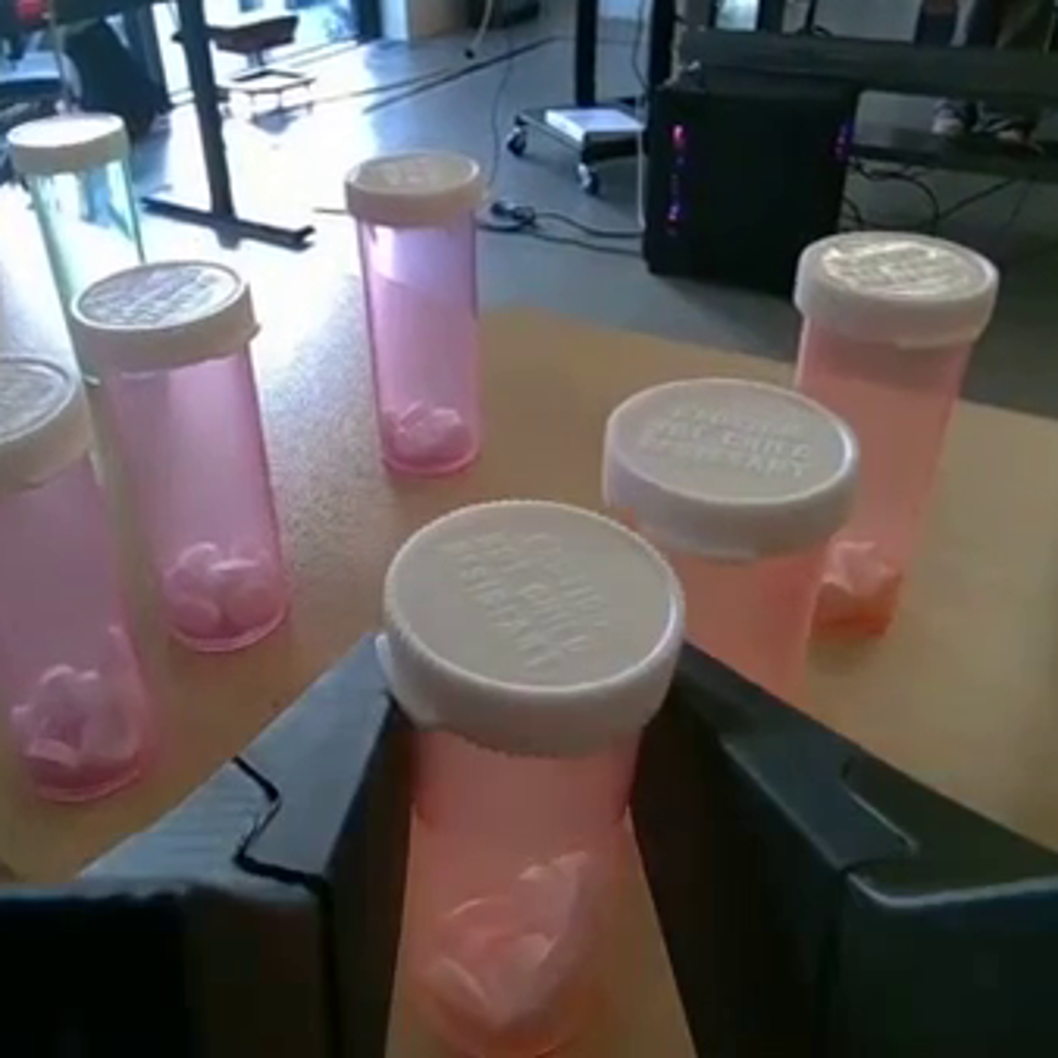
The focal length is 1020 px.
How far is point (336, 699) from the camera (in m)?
0.086
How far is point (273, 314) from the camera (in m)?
0.296
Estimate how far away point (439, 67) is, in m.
4.473
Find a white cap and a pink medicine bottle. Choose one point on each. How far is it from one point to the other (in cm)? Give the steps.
White cap: pixel (530, 593), depth ≈ 8.8 cm
Pink medicine bottle: pixel (893, 292), depth ≈ 13.4 cm
Gap across the image ≈ 6.4 cm
Depth gap = 13.4 - 8.8 = 4.6 cm
Straight-line distance = √(gap across the image² + depth gap²) = √(6.4² + 4.6²) = 7.9 cm
